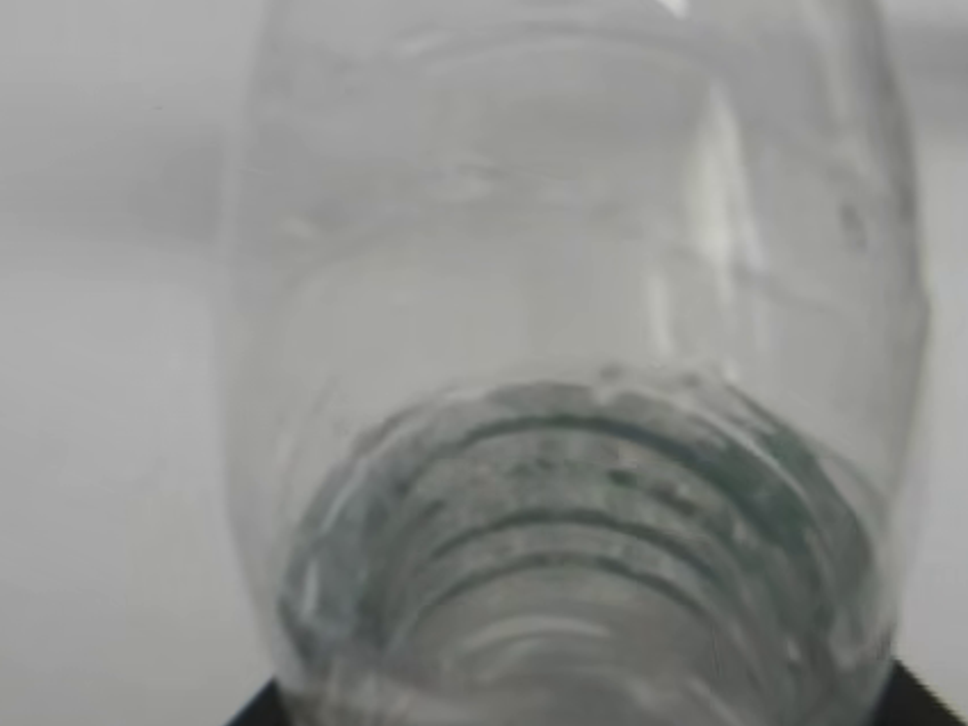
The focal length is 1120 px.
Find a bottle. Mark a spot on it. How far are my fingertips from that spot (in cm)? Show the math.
Where the fingertips would meet: at (589, 716), depth ≈ 12.0 cm
Bottle: at (576, 307), depth ≈ 29.1 cm
Ahead = object depth − fingertip depth = 29.1 − 12.0 = 17.1 cm
Right of the fingertips ≈ 0.1 cm
Down from the fingertips ≈ -5.6 cm
Total distance = √(ahead² + right² + down²) = √(17.1² + 0.1² + (-5.6)²) = 18.0 cm
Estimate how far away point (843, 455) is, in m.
0.250
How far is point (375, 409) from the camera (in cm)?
25.7
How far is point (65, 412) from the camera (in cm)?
25.5
